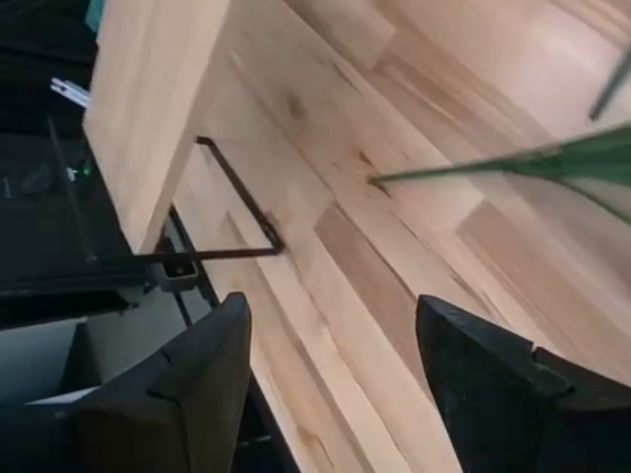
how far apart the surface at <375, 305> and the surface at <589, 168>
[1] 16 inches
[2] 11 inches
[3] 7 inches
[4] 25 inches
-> [3]
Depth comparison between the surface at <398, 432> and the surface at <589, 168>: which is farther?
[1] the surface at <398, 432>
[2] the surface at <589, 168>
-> [1]
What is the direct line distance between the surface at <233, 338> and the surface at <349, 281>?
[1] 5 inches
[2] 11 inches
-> [2]
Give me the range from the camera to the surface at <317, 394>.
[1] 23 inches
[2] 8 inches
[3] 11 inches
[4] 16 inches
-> [4]
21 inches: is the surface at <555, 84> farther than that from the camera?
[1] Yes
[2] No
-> [2]
